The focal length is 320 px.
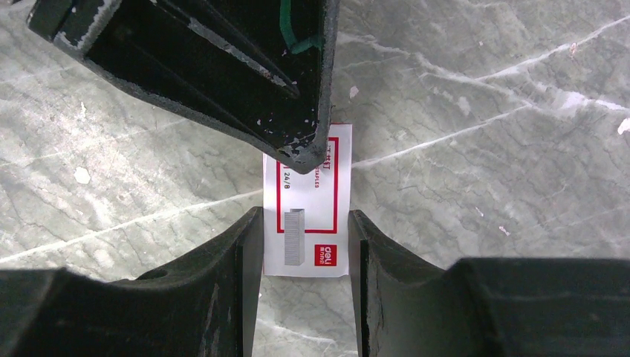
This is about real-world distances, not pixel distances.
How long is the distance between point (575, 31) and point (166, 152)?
0.671 ft

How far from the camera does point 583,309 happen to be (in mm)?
31

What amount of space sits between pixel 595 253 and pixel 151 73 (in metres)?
0.218

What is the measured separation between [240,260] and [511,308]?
0.087 m

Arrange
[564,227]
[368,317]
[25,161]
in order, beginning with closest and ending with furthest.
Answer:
[368,317] → [25,161] → [564,227]

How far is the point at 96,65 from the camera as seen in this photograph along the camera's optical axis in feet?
0.232

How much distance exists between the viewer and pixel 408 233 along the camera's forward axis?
0.525 feet

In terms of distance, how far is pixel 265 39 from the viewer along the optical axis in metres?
0.086

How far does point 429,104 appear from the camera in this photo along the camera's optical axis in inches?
6.07

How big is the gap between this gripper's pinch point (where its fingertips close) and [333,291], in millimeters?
42

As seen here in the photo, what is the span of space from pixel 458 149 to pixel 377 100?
0.154 feet

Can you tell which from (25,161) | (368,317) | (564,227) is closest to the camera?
(368,317)

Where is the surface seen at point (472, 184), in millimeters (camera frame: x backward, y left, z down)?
(-160, -76, 4)

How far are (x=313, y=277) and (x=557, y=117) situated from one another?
0.470ft

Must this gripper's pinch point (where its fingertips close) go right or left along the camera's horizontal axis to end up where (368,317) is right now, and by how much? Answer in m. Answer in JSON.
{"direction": "right", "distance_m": 0.021}

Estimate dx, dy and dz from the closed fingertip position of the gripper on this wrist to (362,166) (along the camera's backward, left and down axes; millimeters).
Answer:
(-6, -26, -23)

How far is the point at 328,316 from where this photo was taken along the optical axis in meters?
0.161

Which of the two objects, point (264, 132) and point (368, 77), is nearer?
point (264, 132)

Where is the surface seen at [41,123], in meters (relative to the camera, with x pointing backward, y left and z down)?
(-0.143, 0.126, -0.024)

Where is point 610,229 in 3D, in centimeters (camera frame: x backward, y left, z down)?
(-16.7, -15.2, 2.8)

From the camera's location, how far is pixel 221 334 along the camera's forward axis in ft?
0.279

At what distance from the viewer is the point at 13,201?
5.73 inches

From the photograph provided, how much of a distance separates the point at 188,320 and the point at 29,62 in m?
0.149

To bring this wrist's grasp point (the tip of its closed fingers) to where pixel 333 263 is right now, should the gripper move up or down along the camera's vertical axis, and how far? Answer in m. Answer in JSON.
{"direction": "down", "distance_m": 0.020}

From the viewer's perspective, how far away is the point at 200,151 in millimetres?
149

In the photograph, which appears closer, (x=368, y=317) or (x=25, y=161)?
(x=368, y=317)
